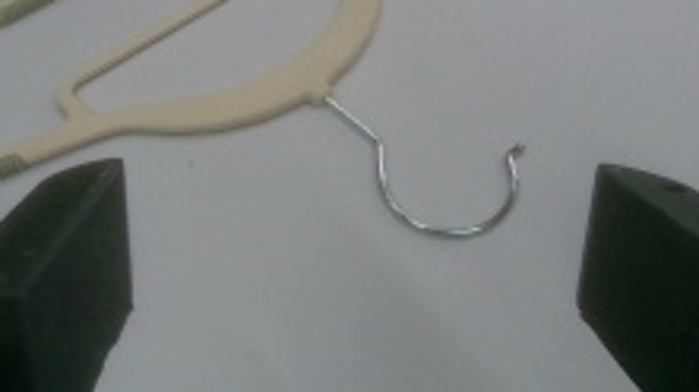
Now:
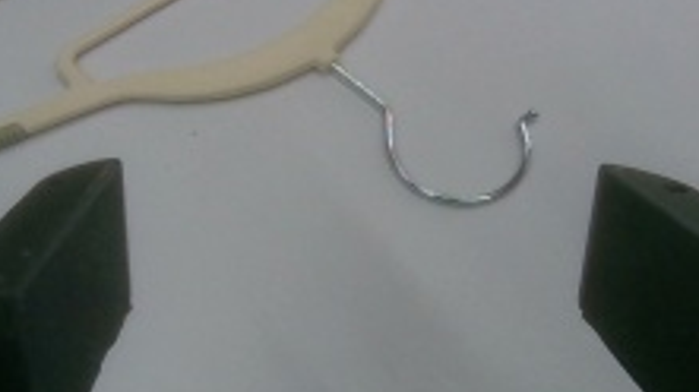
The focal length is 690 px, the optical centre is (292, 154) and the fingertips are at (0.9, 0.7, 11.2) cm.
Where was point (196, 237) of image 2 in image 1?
[192, 265]
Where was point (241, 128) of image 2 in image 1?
[237, 159]
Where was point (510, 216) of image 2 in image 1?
[499, 246]
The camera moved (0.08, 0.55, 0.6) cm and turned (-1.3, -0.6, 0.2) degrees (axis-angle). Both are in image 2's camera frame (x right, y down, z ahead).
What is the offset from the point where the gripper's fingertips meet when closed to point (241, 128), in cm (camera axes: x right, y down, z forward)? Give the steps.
In image 1: (237, 159)
Lens distortion: small
With the camera's turn undone = (237, 159) rotated by (1.3, 0.6, -0.2) degrees = (244, 144)
Disparity in y = 144 − 128 = 16 px
Pixels from centre = 144 − 154 = -10 px
Depth = (focal length × move down − pixels from centre × move ahead) ÷ disparity = (690 × 0.55 − (-10) × 0.6) ÷ 16 = (379.5 − (-6)) ÷ 16 = 385.5 ÷ 16 = 24.1 cm
Right of the camera = (x − centre x) × depth ÷ focal length = (241 − 292) × 24.1 ÷ 690 = -1.8 cm
Down from the camera = (y − centre y) × depth ÷ focal length = (128 − 154) × 24.1 ÷ 690 = -0.9 cm
Offset = (right, down, depth) − fingertips = (-1.8, -0.9, 24.1) − (0.9, 0.7, 11.2) = (-2.7, -1.6, 12.9) cm
Between the fingers? no
